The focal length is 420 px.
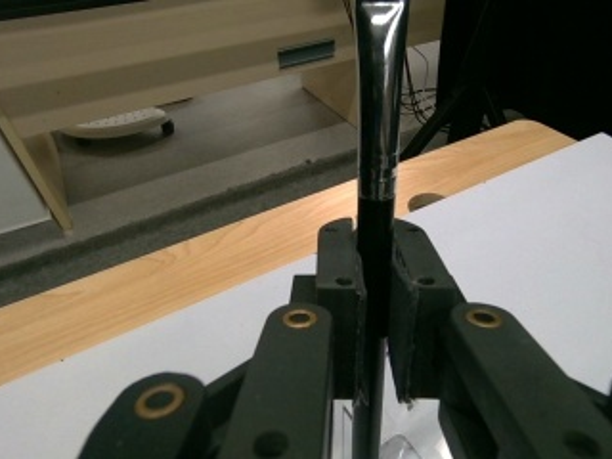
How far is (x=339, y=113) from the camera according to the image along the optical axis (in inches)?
72.82

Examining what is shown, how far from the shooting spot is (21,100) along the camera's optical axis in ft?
3.604

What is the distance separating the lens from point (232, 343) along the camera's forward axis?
0.293 m

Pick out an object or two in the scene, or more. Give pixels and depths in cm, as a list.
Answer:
- pen (377, 144): 7.9 cm

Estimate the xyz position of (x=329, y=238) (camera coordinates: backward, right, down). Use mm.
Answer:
(-97, 6, 2)

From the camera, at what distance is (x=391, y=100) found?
0.076 meters

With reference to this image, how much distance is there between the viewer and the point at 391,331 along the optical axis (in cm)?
9.1

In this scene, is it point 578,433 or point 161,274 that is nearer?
point 578,433

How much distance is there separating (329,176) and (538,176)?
1.103 metres

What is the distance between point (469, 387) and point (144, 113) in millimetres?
1813

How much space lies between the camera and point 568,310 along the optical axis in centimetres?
29.8

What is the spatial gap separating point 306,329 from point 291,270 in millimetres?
272

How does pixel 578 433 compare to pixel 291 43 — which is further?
pixel 291 43

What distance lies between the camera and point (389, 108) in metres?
0.077

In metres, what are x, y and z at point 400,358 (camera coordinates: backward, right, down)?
(-0.084, 0.019, 0.026)

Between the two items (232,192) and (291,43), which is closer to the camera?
(291,43)

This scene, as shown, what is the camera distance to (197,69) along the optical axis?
125.7 cm

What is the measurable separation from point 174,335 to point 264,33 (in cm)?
119.9
